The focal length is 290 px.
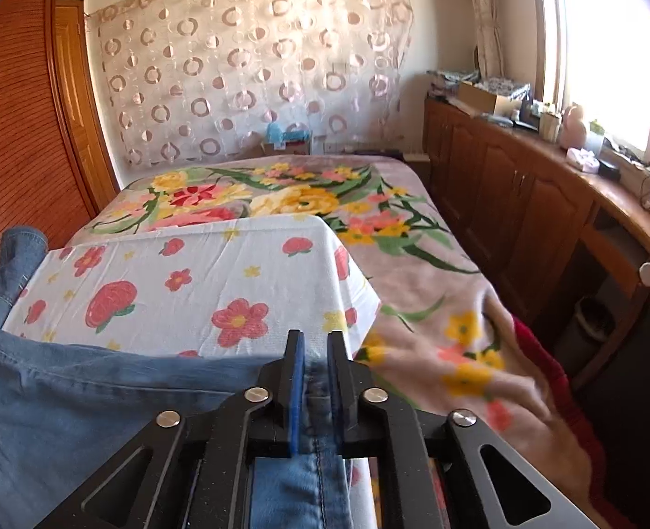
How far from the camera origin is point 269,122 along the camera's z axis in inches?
70.00

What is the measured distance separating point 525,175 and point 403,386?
3.240 feet

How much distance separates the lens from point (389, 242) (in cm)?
75.3

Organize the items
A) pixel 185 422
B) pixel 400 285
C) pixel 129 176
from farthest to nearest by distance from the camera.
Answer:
pixel 129 176, pixel 400 285, pixel 185 422

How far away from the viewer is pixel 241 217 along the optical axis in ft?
2.97

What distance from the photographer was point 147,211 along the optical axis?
96.6 centimetres

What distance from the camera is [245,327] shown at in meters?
0.24

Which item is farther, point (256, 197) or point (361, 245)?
point (256, 197)

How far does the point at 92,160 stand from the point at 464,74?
259.7 centimetres

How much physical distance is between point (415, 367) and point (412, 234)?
426 mm

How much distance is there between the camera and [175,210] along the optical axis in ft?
3.14

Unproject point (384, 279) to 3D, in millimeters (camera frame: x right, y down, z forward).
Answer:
(130, 32, 638)

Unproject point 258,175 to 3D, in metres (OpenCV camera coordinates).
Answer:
(-0.281, -0.383, 1.194)

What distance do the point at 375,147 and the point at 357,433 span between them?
6.651 ft

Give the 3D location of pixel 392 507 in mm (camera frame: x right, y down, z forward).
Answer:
(14, 49, 43)

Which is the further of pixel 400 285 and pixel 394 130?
pixel 394 130

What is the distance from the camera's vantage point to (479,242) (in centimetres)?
135.9

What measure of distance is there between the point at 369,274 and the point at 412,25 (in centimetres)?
177.5

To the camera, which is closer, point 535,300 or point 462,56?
point 535,300

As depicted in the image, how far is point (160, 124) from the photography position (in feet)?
5.50

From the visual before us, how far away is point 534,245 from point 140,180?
1852 mm

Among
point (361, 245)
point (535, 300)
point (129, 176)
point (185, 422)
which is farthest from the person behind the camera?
point (129, 176)

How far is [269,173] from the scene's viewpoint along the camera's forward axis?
47.32 inches
